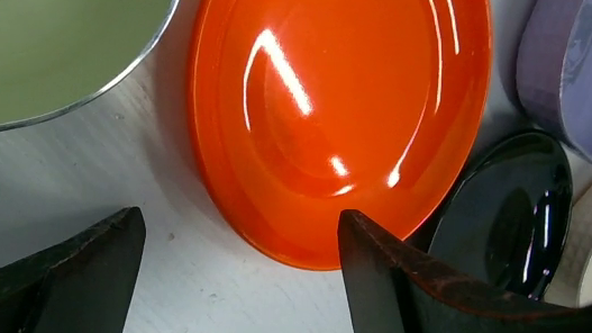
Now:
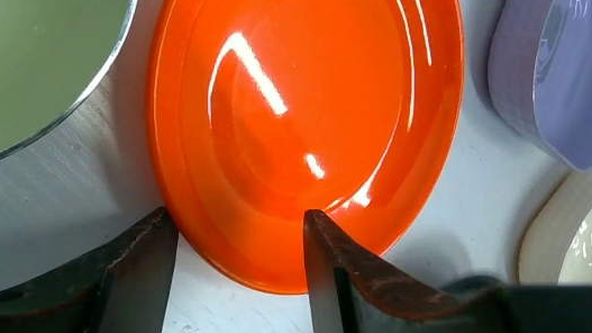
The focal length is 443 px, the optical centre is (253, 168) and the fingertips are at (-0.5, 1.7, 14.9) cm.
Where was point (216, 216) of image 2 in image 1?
[247, 192]
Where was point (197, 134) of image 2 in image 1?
[232, 113]
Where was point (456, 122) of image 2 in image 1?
[481, 113]
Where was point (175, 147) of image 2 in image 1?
[212, 125]
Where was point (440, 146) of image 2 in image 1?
[465, 136]
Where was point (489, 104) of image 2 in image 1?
[516, 101]
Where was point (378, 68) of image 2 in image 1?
[406, 56]
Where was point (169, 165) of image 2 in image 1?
[205, 139]
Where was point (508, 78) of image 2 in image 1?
[536, 75]
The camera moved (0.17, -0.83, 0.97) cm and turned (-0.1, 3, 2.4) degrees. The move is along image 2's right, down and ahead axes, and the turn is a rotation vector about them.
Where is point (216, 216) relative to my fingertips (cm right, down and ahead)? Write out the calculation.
Match in image 1: (247, 192)
Lens distortion: small
Without the rotation = (247, 192) rotated by (0.1, -3, -2.4) degrees = (225, 192)
Shift in y = 192 - 216 = -24 px
Pixels from centre = 192 - 168 = 24 px
Depth = (focal length × move down - pixels from centre × move ahead) / shift = (443 × (-0.83) - 24 × 0.97) / (-24) = (-367.69 - 23.28) / (-24) = -390.97 / (-24) = 16.3 cm
Right of the camera = (x - centre x) × depth / focal length = (216 - 253) × 16.3 / 443 = -1.4 cm
Down from the camera = (y - centre y) × depth / focal length = (216 - 168) × 16.3 / 443 = 1.8 cm
Offset = (right, down, depth) - fingertips = (-1.4, 1.8, 16.3) - (-0.5, 1.7, 14.9) = (-0.9, 0.1, 1.4) cm
Would the fingertips close on that exact spot? maybe
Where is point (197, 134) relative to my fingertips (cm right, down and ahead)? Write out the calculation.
Match in image 1: (232, 113)
Lens distortion: small
Without the rotation = (232, 113) rotated by (0.1, -3, -2.4) degrees = (206, 113)
Shift in y = 113 - 134 = -21 px
Pixels from centre = 113 - 168 = -55 px
Depth = (focal length × move down - pixels from centre × move ahead) / shift = (443 × (-0.83) - (-55) × 0.97) / (-21) = (-367.69 - (-53.35)) / (-21) = -314.34 / (-21) = 15.0 cm
Right of the camera = (x - centre x) × depth / focal length = (197 - 253) × 15.0 / 443 = -1.9 cm
Down from the camera = (y - centre y) × depth / focal length = (134 - 168) × 15.0 / 443 = -1.2 cm
Offset = (right, down, depth) - fingertips = (-1.9, -1.2, 15.0) - (-0.5, 1.7, 14.9) = (-1.4, -2.9, 0.1) cm
Would the fingertips close on that exact spot? no
